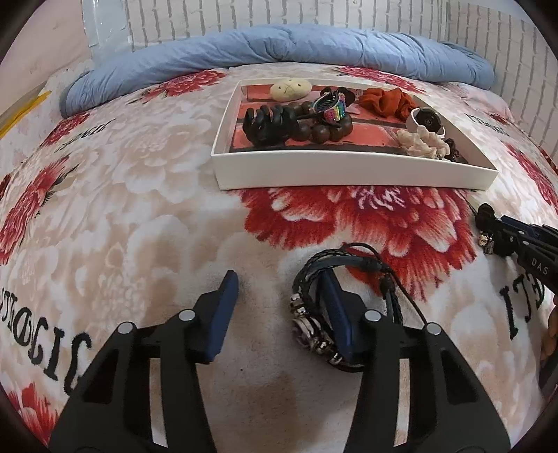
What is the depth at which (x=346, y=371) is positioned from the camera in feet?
0.285

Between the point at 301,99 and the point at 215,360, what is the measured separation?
297 millimetres

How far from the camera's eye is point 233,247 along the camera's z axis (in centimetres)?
13.8

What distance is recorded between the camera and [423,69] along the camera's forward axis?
0.520 m

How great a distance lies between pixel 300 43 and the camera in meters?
0.516

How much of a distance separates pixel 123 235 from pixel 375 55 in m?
0.834

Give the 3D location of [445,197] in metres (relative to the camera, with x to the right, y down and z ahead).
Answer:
(0.172, -0.025, 0.172)

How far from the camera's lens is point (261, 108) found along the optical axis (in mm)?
172

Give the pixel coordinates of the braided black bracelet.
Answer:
(303, 281)

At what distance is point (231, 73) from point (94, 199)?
1.608 feet

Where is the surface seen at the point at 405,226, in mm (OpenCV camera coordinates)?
(99, 4, 148)

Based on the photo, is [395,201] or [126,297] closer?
[126,297]

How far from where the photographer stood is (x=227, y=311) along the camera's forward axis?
9.1 centimetres

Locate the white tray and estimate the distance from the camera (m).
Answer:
(348,172), 0.161 m

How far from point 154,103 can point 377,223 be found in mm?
485

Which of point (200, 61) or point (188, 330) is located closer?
point (188, 330)

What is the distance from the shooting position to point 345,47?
516mm

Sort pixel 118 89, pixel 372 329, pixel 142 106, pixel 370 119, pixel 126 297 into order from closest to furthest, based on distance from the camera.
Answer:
pixel 372 329 < pixel 126 297 < pixel 370 119 < pixel 142 106 < pixel 118 89

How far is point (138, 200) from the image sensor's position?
0.166m
